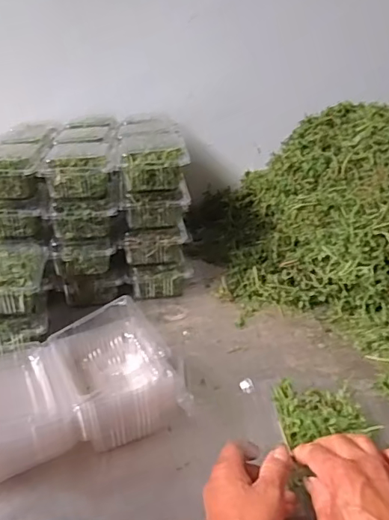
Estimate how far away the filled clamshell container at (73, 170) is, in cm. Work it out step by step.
Opposite edges: (44, 170), (108, 170)
Physical size: about 10.2 cm
Size in pixels = 108 - 44 = 64 px
Focal length: about 500 px
Depth = focal length * physical size / size in pixels = 500 * 10.2 / 64 = 79.7 cm
